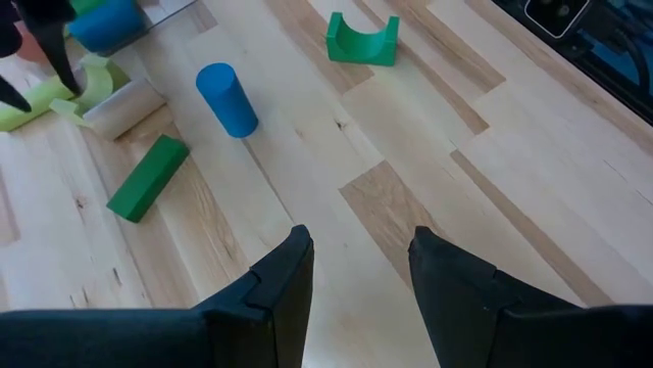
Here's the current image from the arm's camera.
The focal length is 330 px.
If a laser pointer held at the blue cylinder at (216, 82) put its dot on the blue block at (105, 29), in which direction across the image was it shining, right or left?
a. left
b. right
-> a.
To carry the blue cylinder at (216, 82) over to the green arch block at (357, 47), should the arm head toward the left side of the frame?
a. no
b. yes
-> a.
If the robot finishes with the blue block at (105, 29) and moves on to the green arch block at (357, 47), is its sideways motion in the image to the left or right?
a. left
b. right
-> b.
